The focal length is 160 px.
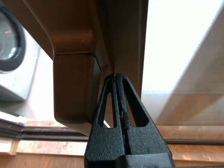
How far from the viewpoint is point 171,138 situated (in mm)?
1074

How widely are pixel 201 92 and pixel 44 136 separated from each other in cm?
119.8

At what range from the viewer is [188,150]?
1.050 metres

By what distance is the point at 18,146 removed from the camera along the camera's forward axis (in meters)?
1.219

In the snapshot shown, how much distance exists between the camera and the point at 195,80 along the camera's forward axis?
1.135 metres

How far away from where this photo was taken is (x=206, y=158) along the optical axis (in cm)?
101.5

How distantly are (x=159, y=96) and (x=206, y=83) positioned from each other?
326 millimetres

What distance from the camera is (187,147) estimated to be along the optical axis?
3.484 ft

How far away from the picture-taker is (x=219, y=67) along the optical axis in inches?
44.15

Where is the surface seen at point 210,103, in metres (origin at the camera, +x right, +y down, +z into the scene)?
(0.651, 0.133, 1.104)

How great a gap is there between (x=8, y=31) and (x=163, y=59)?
1.182 metres

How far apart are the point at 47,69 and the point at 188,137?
1.203m

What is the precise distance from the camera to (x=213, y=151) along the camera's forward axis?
40.52 inches

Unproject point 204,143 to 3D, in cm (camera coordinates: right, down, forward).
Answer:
(58.4, 38.3, 105.4)

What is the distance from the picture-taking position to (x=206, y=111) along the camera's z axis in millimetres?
1100

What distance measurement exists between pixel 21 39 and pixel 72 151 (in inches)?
37.72

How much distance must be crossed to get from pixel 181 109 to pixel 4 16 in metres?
1.412

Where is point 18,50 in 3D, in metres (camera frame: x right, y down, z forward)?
(-0.744, -0.263, 1.223)
